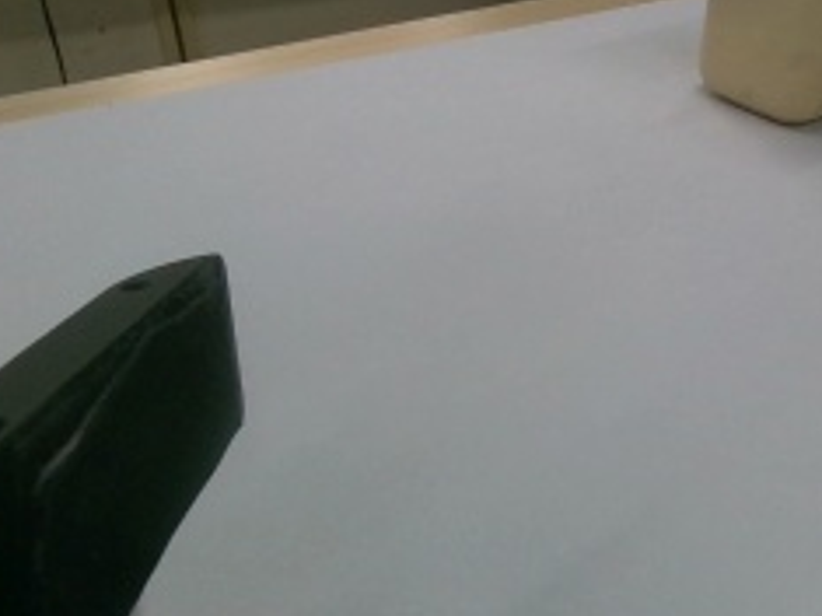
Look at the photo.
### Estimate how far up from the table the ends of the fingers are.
116 mm.

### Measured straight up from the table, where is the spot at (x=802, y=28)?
57 mm.

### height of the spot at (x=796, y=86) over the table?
26 mm.

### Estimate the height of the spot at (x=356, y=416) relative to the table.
0 mm.

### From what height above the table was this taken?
186 mm.

